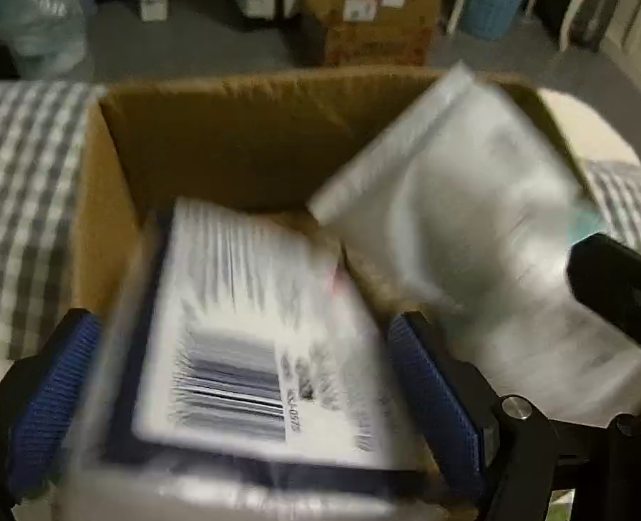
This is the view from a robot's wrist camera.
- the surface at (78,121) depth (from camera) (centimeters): 28
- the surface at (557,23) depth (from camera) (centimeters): 177
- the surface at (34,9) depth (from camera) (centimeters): 96
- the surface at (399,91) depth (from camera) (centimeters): 20
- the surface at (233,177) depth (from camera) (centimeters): 23
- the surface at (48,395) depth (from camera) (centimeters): 7
